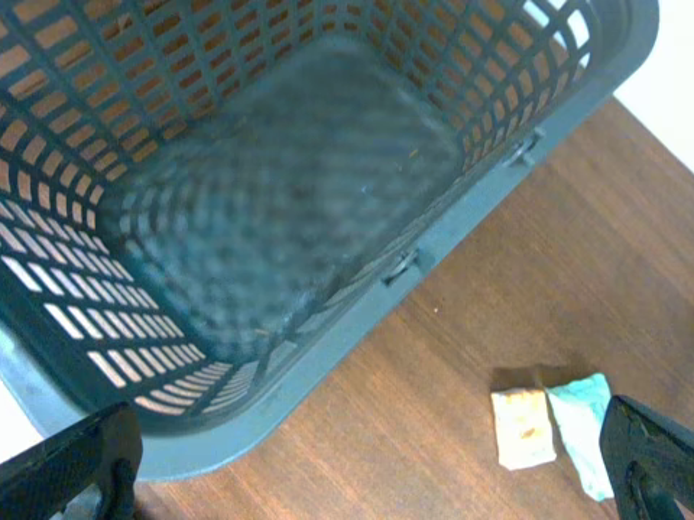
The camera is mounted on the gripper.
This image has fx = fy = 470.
Q1. please estimate depth for the spot at (x=405, y=358)
No need to be exact.
A1. About 510mm.

Q2. How far away does the spot at (x=347, y=384) sit from the point where this was shot? No need to be exact.
A2. Its depth is about 498mm.

Q3. Where along the depth axis is the spot at (x=566, y=452), counting from the camera? No need to be exact.
A3. The depth is 502mm.

